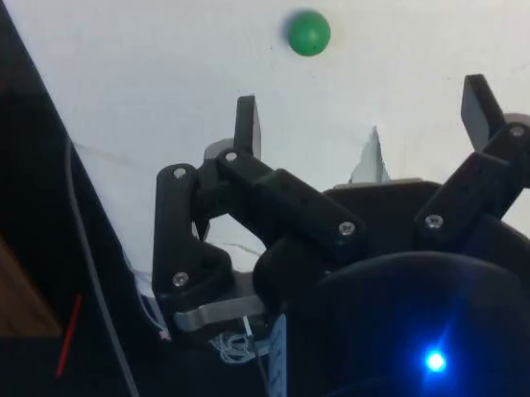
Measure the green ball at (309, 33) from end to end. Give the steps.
True size ~ 4.2 cm
Opposite edges: (309, 11), (309, 56)
Size in the image = 56 - 11 = 45 px
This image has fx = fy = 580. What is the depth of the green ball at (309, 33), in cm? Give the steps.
Depth = focal length * true size / size in the image = 580 * 4.2 / 45 = 54.1 cm
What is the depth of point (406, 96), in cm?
66.6
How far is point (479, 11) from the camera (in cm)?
58.8
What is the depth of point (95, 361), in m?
1.177
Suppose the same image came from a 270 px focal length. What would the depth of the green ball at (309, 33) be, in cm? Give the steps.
Depth = focal length * true size / size in the image = 270 * 4.2 / 45 = 25.2 cm
